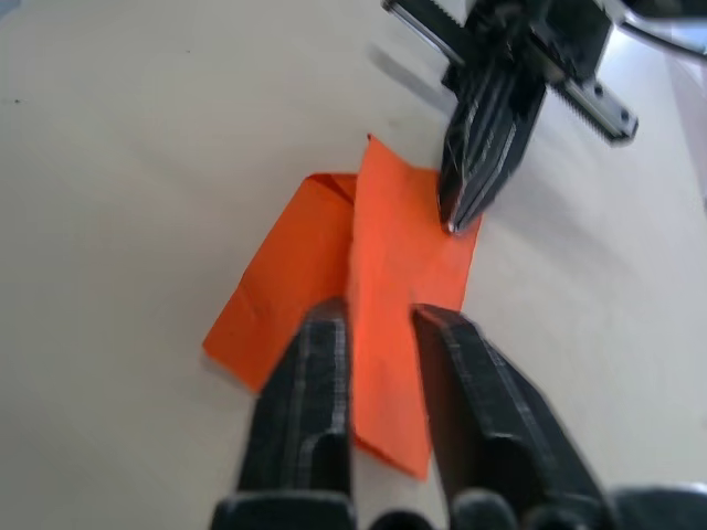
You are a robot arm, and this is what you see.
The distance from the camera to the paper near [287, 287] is 12 cm.
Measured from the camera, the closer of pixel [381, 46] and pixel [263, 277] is pixel [263, 277].
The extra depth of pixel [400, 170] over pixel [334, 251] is 3 cm.
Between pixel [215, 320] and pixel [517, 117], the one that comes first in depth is pixel [215, 320].
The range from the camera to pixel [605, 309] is 20 cm.
